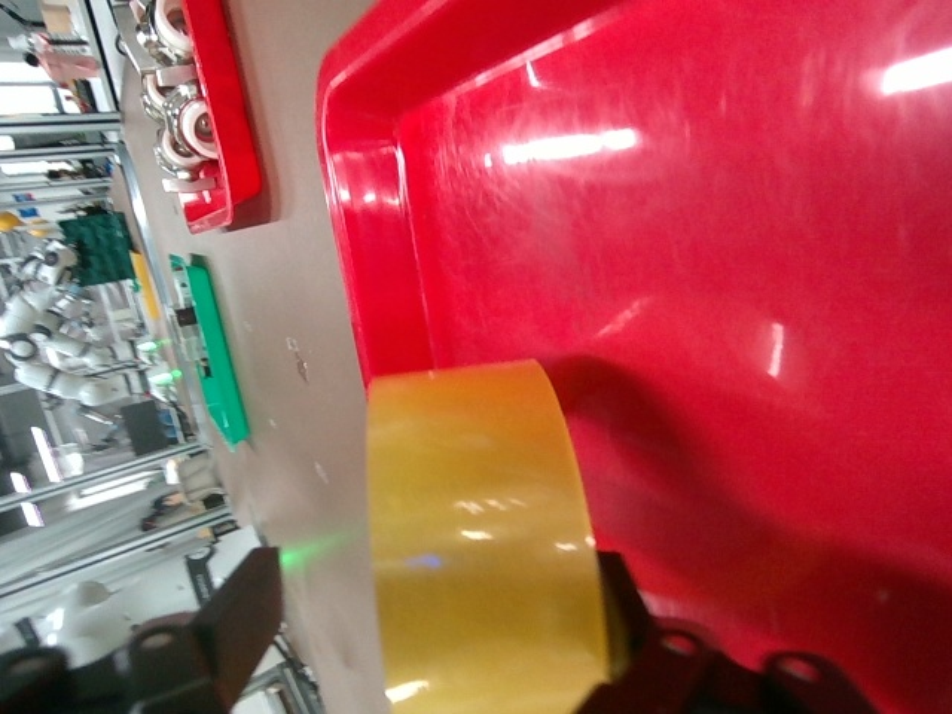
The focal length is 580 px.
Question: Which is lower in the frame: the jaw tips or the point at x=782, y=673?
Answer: The point at x=782, y=673.

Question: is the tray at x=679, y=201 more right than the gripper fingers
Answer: Yes.

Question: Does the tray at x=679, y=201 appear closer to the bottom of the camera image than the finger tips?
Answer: No.

